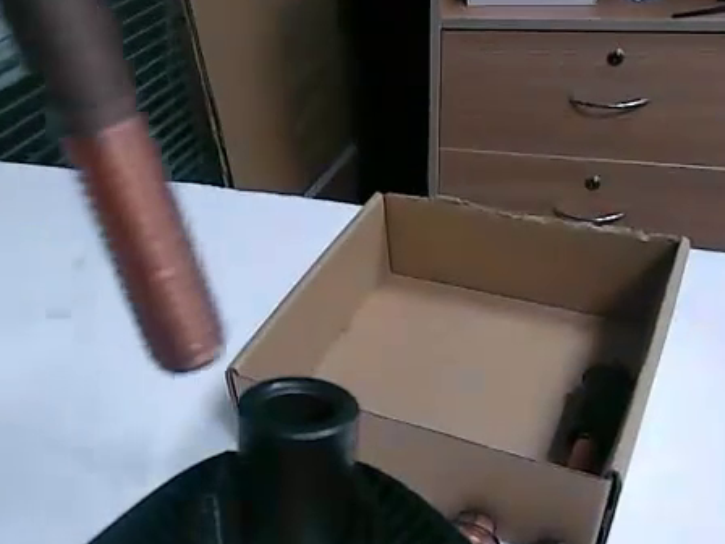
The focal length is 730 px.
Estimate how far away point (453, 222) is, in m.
0.378
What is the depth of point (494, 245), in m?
0.375
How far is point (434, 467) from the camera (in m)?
0.274
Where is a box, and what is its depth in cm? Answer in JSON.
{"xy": [460, 314], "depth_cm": 38.4}
